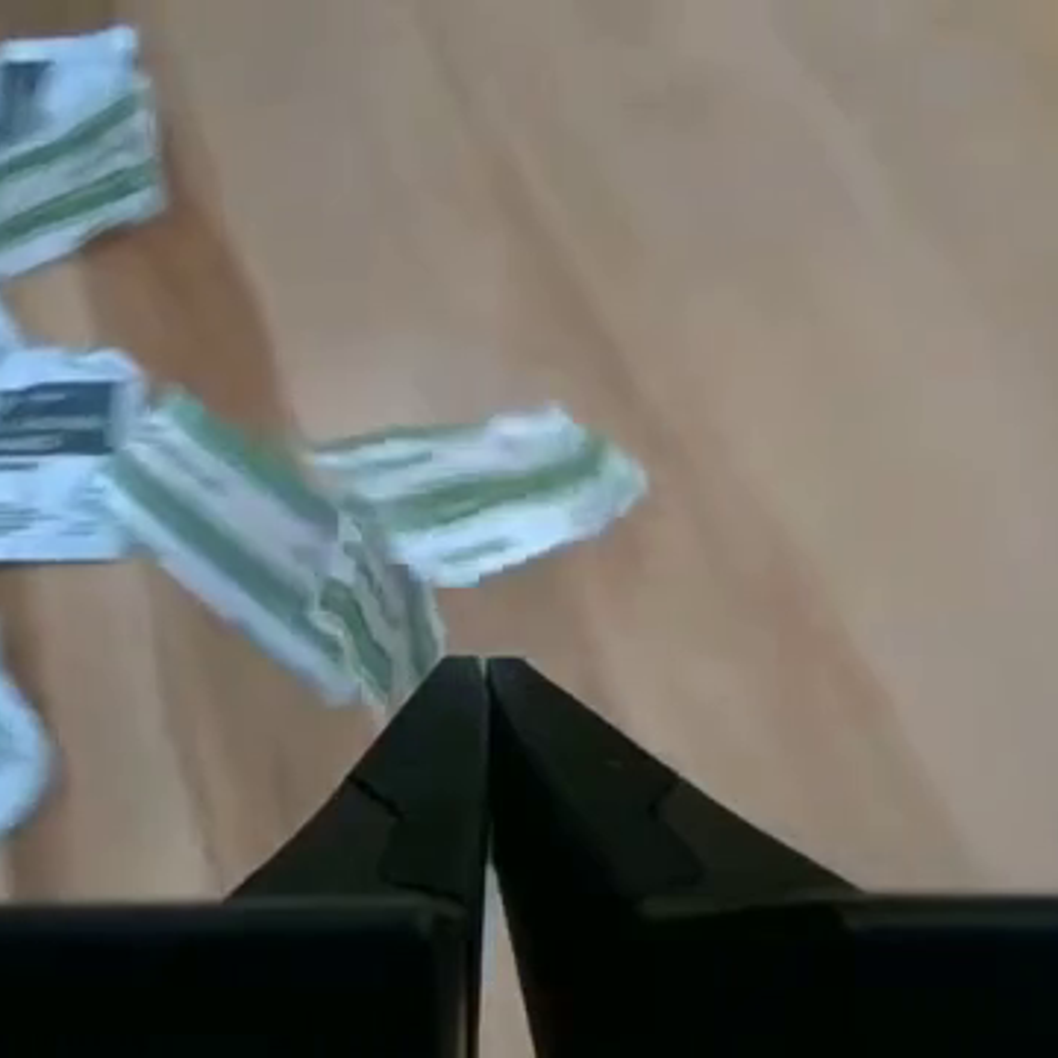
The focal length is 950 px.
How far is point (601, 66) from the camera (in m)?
0.238
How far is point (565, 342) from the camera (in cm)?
21.4
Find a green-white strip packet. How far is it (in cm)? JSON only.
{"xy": [486, 495], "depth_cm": 20.5}
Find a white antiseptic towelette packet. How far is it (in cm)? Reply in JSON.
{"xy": [54, 409], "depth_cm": 23.6}
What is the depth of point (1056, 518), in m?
0.177
